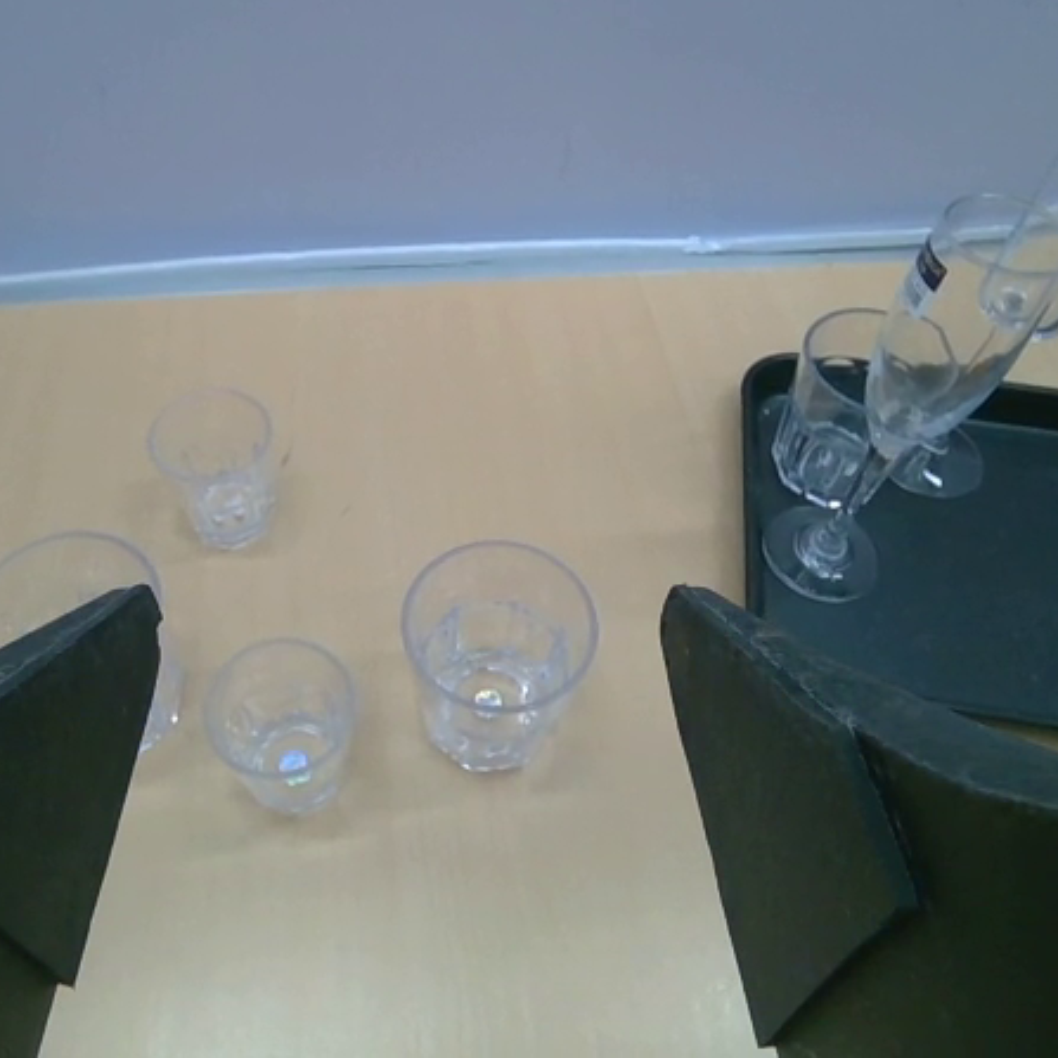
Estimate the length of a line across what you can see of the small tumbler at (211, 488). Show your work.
Physical span ≈ 8.7 cm
Edge pixels: (211, 389), (211, 547)
Apparent span = 547 - 389 = 158 px
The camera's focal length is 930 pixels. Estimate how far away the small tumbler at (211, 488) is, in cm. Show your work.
Depth = focal length · physical span / apparent span = 930 · 8.7 / 158 = 51.2 cm
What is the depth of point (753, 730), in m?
0.11
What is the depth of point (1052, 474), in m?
0.56
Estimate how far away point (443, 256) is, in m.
0.69
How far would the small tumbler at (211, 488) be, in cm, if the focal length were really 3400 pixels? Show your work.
Depth = focal length · physical span / apparent span = 3400 · 8.7 / 158 = 187.2 cm
